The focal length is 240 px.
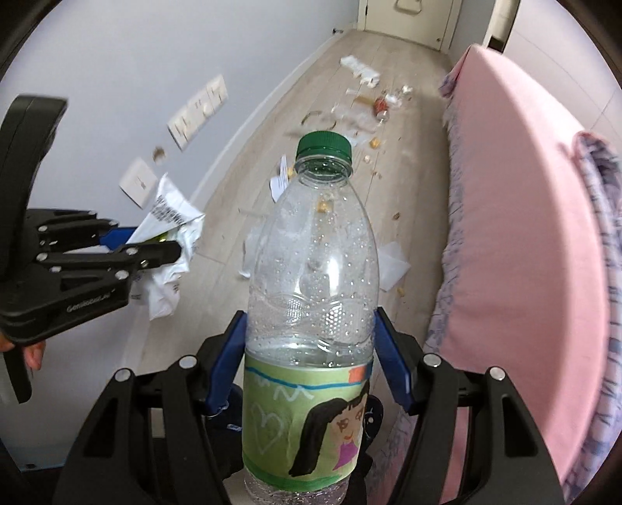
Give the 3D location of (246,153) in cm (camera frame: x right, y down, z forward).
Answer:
(-23.7, -38.1, 79.7)

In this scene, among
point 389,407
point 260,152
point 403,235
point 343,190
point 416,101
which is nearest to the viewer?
point 343,190

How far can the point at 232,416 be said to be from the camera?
44.7 cm

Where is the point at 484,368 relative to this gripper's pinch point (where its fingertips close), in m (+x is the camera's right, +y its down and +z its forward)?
(0.279, 0.145, 0.138)

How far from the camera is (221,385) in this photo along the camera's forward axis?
7.3 centimetres

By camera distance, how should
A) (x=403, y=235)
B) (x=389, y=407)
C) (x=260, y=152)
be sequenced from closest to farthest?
(x=389, y=407), (x=403, y=235), (x=260, y=152)

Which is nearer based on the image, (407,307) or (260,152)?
(407,307)

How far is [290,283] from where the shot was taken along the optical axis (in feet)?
0.307

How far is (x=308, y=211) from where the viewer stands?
10.3 cm

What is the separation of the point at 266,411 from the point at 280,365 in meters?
0.021

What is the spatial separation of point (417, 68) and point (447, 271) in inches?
59.50

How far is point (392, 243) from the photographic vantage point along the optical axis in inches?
25.72

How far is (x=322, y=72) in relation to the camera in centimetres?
102.6

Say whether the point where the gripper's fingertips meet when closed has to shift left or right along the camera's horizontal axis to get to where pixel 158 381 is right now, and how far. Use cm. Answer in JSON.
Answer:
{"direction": "left", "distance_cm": 5.8}

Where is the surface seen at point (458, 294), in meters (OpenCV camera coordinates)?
(0.337, 0.089, 0.452)

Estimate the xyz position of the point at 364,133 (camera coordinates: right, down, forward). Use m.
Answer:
(0.217, -0.486, 0.822)

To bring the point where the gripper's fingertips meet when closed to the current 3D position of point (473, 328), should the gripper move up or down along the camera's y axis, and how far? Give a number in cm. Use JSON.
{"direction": "down", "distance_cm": 10.1}

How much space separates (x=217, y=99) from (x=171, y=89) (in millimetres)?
198

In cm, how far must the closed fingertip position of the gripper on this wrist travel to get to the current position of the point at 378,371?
51.4

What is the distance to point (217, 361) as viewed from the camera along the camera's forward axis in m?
0.075

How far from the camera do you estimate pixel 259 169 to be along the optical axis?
2.508 feet

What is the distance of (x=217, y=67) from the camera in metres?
0.474

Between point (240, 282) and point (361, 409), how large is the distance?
58.6 centimetres

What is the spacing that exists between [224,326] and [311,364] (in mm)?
578

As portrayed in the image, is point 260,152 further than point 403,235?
Yes

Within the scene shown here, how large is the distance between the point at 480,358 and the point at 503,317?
7.9 cm

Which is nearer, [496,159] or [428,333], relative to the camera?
[496,159]
